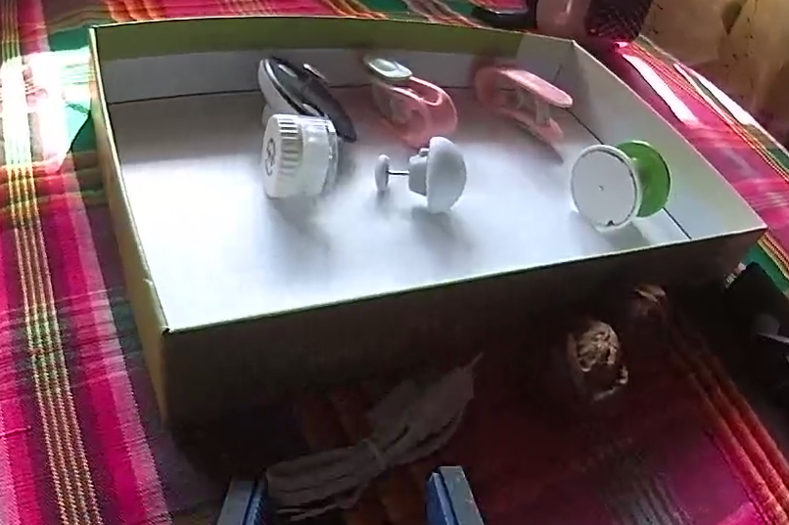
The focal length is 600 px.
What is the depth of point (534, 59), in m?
0.28
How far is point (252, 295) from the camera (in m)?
0.17
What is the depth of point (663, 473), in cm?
16.1
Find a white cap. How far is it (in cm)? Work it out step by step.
Position in the image: (300, 146)
Edges: (299, 115), (299, 196)
Size in the image = 196 - 115 = 81 px
Physical size: about 2.5 cm
Depth = focal length * physical size / size in the image = 600 * 2.5 / 81 = 18.5 cm
